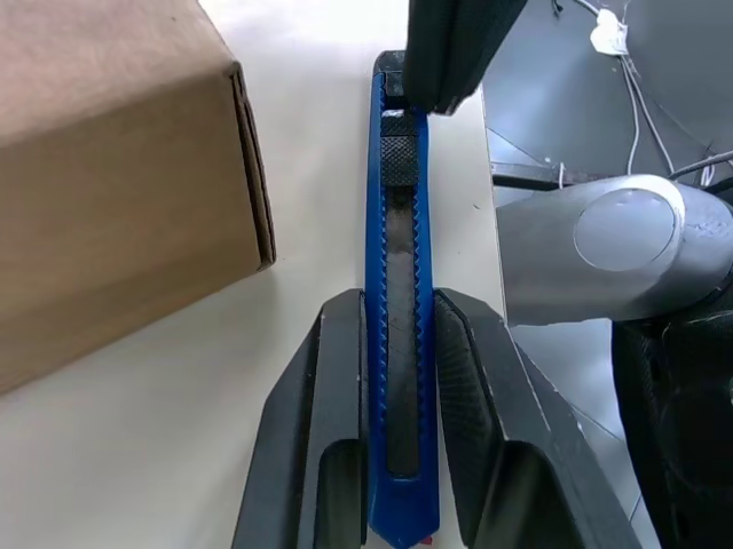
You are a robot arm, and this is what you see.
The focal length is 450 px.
[request] Straight-line distance, the blue cutter at (395, 230) to the box at (116, 173) (m)? A rough figure will do.
[reply] 0.06
[request] The blue cutter at (395, 230) farther than the box at (116, 173) by (m)? A rough figure will do.
[reply] 0.04
[request] Which is further off, point (88, 300) or point (331, 232)?
[reply] point (331, 232)
[request] How far off is point (383, 398) from point (314, 222) (m)? A rough figure will do.
[reply] 0.05
[request] camera to point (326, 98) distance pls
In m, please. A rough figure will do.
[reply] 0.14
[request] Tell me the distance from the viewpoint to point (470, 392). In m, please. A rough figure will do.
[reply] 0.07
[request] Point (336, 203) farther than point (383, 398) by (m)? A rough figure will do.
[reply] 0.03
[request] Distance of point (314, 222) from the lens (m)? A rough figure will do.
[reply] 0.12
